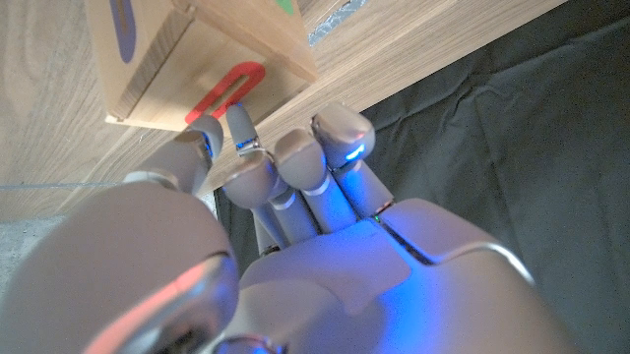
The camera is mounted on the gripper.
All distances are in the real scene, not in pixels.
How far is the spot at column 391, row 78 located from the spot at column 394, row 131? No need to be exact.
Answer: Just about 11 centimeters.
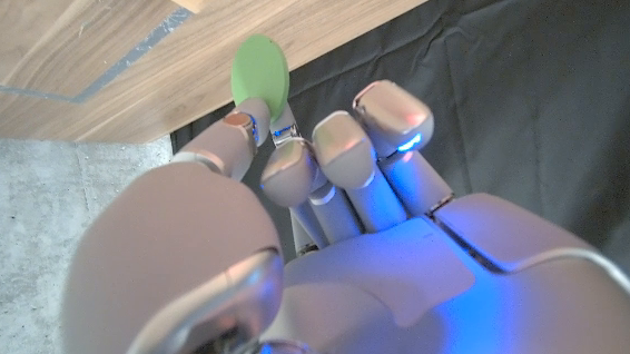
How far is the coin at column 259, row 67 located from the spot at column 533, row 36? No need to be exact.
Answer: Just about 51 centimeters.
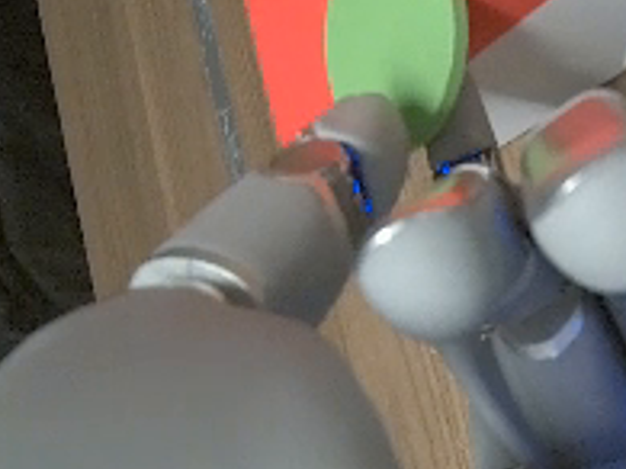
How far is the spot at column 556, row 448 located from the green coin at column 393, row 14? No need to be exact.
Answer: Just about 10 centimeters.
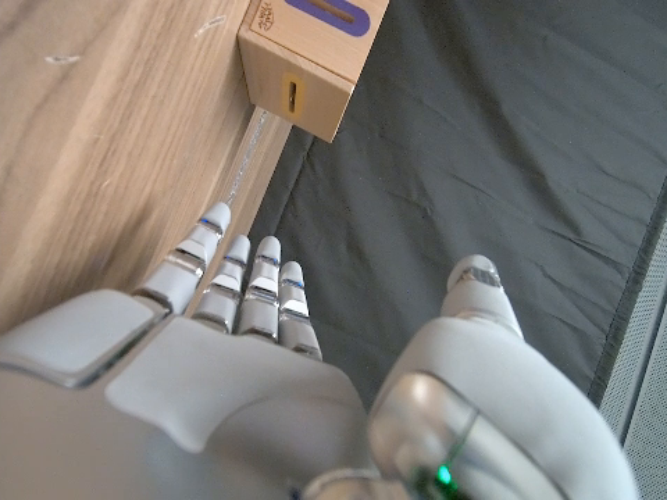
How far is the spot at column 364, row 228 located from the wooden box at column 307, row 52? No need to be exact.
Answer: Just about 47 centimeters.
